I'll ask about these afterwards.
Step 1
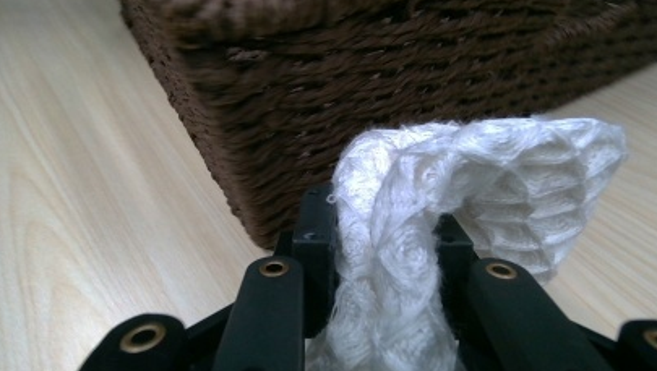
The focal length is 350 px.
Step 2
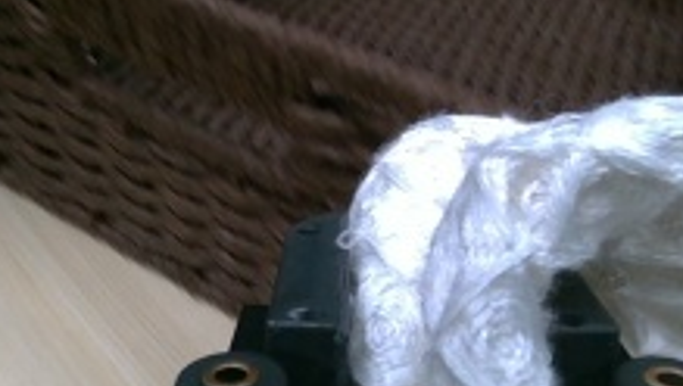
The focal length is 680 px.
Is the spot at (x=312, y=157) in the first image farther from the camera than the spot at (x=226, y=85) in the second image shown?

no

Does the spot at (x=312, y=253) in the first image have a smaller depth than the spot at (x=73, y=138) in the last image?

yes

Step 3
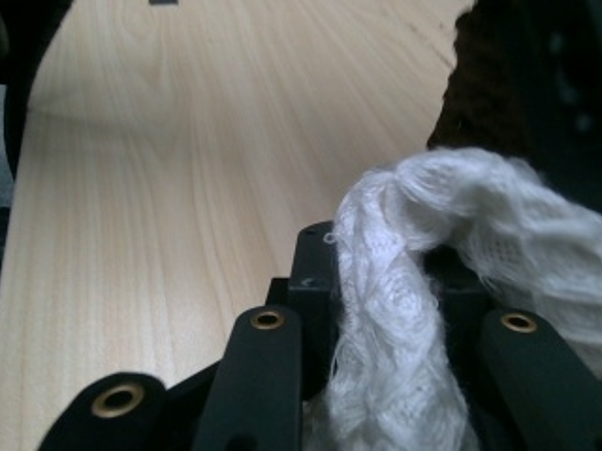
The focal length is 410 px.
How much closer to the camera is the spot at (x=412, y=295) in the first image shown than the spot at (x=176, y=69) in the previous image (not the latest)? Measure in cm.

10.7 centimetres

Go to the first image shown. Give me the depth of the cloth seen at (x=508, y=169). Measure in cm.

7.8 centimetres

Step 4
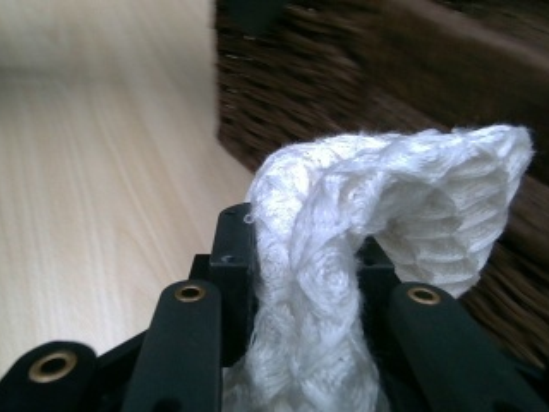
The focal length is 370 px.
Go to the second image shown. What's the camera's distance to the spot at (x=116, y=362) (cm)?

22.3 centimetres

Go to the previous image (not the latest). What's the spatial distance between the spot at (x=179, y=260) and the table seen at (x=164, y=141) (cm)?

7.9 centimetres

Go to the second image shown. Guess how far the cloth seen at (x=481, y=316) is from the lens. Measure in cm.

7.5 centimetres

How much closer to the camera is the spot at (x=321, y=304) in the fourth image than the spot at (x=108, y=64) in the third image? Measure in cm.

19.6 centimetres

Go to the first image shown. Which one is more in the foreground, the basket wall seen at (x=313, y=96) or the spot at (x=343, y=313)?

the spot at (x=343, y=313)

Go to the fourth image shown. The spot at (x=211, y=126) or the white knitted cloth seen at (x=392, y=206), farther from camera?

the spot at (x=211, y=126)

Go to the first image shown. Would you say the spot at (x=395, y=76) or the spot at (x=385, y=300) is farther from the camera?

the spot at (x=395, y=76)

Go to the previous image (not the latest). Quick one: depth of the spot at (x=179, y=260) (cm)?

17.6 centimetres

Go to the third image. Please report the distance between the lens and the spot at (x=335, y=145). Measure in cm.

22.2 centimetres

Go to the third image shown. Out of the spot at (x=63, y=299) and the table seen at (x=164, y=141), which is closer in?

the spot at (x=63, y=299)

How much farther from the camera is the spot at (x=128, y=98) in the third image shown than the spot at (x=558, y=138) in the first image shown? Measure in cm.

17.2 centimetres

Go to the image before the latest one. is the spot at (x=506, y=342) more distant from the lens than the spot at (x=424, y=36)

no

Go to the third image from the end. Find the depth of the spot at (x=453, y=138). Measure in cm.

9.1 centimetres

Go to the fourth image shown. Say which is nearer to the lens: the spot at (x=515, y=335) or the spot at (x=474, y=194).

the spot at (x=474, y=194)

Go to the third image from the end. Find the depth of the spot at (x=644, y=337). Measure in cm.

9.6 centimetres

